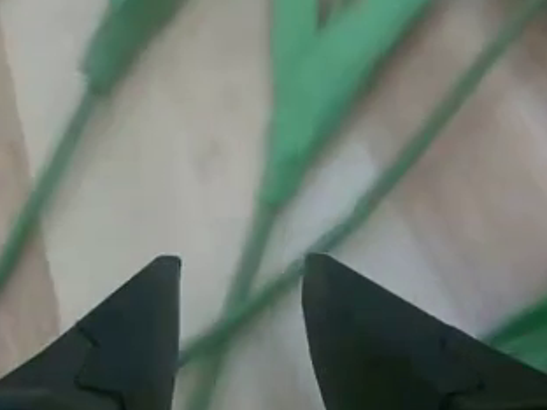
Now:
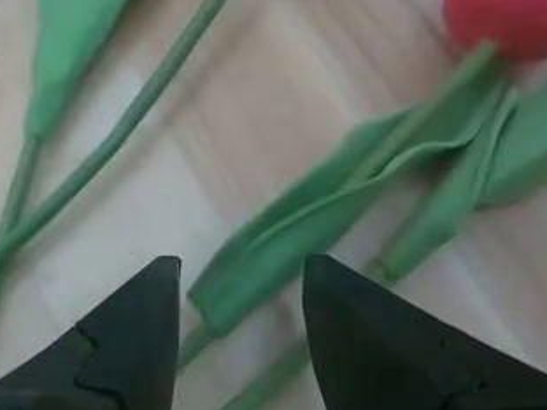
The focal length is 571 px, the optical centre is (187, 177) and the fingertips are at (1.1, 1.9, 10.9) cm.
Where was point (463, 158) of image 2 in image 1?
out of view
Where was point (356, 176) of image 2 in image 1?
out of view
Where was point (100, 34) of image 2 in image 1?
[339, 110]
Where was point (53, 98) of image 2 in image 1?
[291, 169]
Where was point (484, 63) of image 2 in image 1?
out of view
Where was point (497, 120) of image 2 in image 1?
out of view
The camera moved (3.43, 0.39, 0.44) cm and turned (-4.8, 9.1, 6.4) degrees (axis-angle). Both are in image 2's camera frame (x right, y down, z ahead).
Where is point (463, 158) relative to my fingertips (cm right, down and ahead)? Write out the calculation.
Same point in image 1: out of view, so can't triangulate
Depth by eye: about 12.3 cm
Right of the camera = (x - centre x) * depth / focal length = (463 - 187) * 12.3 / 571 = 5.9 cm
Down from the camera = (y - centre y) * depth / focal length = (158 - 177) * 12.3 / 571 = -0.4 cm
Offset = (right, down, depth) - fingertips = (5.9, -0.4, 12.3) - (1.1, 1.9, 10.9) = (4.8, -2.3, 1.4) cm
If I closed now, would that point be between the fingertips? no
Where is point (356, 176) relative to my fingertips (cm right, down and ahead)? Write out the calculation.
Same point in image 1: out of view, so can't triangulate
Depth by eye: about 12.3 cm
Right of the camera = (x - centre x) * depth / focal length = (356 - 187) * 12.3 / 571 = 3.6 cm
Down from the camera = (y - centre y) * depth / focal length = (176 - 177) * 12.3 / 571 = 0.0 cm
Offset = (right, down, depth) - fingertips = (3.6, 0.0, 12.3) - (1.1, 1.9, 10.9) = (2.5, -1.9, 1.4) cm
If I closed now, would that point be between the fingertips? no
